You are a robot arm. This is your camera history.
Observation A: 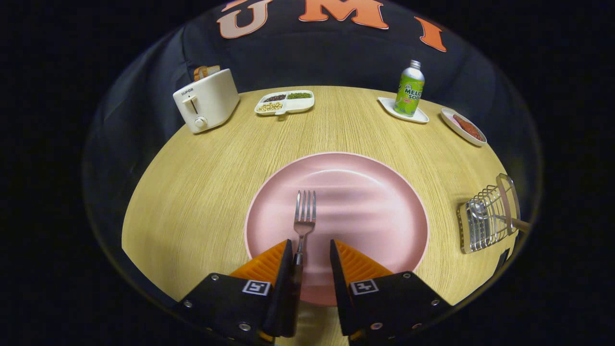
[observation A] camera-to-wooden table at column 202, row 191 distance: 209 millimeters
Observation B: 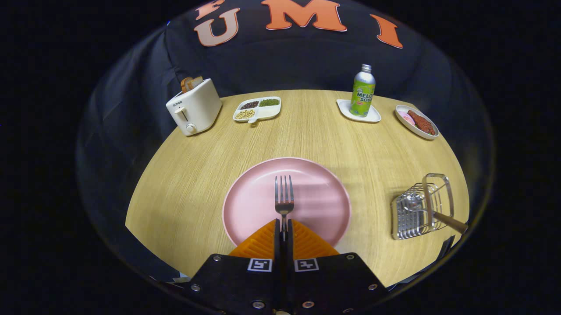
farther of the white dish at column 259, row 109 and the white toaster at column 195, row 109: the white dish
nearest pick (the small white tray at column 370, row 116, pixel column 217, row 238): pixel column 217, row 238
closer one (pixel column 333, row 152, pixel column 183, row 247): pixel column 183, row 247
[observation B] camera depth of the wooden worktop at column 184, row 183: 281 millimeters
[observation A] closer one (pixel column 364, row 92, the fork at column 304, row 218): the fork at column 304, row 218
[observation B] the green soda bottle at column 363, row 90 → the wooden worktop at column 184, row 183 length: 536 millimeters
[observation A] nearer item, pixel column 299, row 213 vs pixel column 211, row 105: pixel column 299, row 213
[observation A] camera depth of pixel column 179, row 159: 269 millimeters
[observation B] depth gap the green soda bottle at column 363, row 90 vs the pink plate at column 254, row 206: 67 millimeters
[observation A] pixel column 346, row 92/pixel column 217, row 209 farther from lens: pixel column 346, row 92
